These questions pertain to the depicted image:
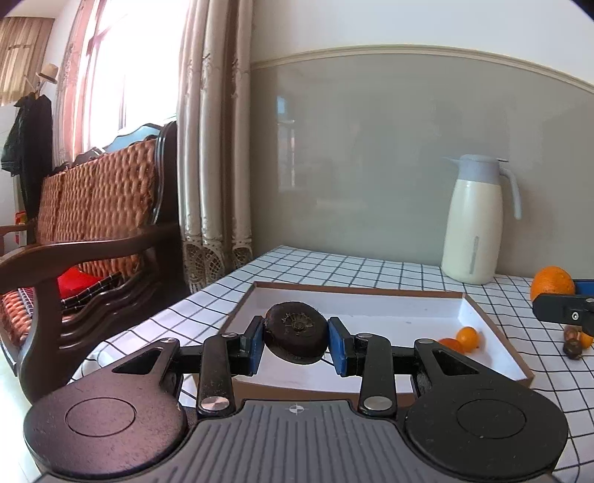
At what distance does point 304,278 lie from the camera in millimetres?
554

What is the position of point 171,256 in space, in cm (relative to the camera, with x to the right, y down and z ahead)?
(-37.3, -0.1, 76.7)

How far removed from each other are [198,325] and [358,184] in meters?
0.502

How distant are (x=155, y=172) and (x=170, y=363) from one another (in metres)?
0.829

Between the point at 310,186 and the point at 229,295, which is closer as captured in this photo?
the point at 229,295

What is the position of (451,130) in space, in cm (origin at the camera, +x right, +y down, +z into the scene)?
(36.9, -30.1, 53.7)

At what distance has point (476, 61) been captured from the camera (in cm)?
45.0

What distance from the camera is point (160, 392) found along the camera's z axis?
0.061 meters

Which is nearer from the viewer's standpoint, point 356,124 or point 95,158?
point 356,124

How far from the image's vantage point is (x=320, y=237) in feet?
2.437

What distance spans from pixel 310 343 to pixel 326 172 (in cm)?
62.4

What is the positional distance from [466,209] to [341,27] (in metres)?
0.588

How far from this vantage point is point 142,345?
311 millimetres

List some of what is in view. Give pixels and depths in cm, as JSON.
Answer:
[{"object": "dark brown round fruit", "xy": [296, 336], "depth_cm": 13.2}, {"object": "cream jug", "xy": [476, 219], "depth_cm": 47.2}, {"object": "wooden wicker-backed bench", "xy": [97, 230], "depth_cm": 87.4}, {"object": "checked tablecloth", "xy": [333, 268], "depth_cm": 61.4}, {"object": "shallow white box", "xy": [389, 308], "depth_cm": 39.1}]

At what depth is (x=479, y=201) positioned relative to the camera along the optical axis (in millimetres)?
464

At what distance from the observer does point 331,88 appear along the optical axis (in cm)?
62.8

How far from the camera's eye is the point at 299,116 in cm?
68.1

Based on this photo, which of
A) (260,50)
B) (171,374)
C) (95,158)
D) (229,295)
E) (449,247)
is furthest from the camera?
(95,158)
